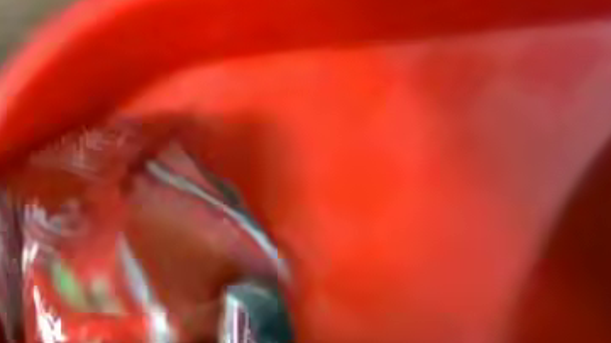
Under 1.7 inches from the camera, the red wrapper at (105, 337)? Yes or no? No
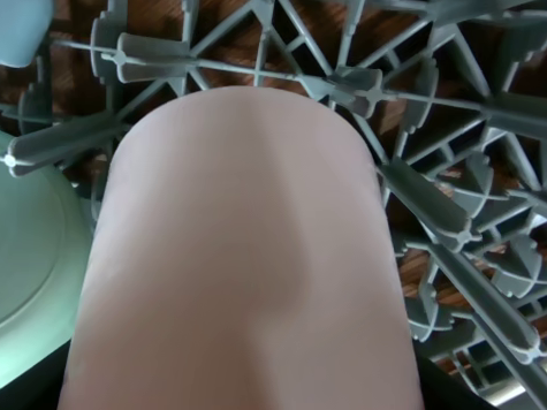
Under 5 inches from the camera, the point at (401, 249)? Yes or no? No
